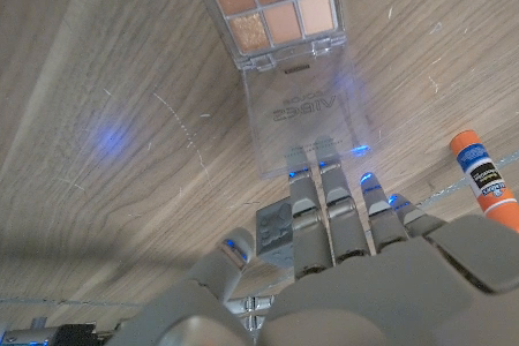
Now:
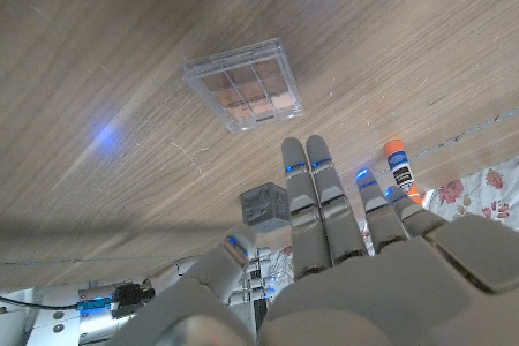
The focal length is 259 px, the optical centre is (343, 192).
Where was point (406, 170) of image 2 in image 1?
[490, 167]
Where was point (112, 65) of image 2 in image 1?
out of view
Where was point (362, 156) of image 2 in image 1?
[420, 158]
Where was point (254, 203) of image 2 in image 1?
[272, 222]
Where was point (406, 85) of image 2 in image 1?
[503, 8]
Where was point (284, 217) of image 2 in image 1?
hidden
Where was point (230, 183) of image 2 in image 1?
[242, 190]
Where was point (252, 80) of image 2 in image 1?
out of view
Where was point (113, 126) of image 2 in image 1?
[65, 44]
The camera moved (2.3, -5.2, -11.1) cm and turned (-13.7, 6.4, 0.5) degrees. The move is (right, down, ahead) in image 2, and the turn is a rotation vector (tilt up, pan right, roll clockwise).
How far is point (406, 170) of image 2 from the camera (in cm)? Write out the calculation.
Match in image 1: (490, 167)
Lens distortion: small
Without the rotation = (490, 167) rotated by (13.7, -6.4, -0.5) degrees = (460, 104)
Shift in y = 104 - 170 = -66 px
Pixels from centre = 104 - 192 = -88 px
Depth = (focal length * move down - pixels from centre * move ahead) / shift = (259 * (-5.2) - (-88) * (-11.1)) / (-66) = (-1346.8 - 976.8) / (-66) = -2323.6 / (-66) = 35.2 cm
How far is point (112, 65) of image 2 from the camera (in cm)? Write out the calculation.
Match in image 1: out of view, so can't triangulate
Depth ~ 16.7 cm
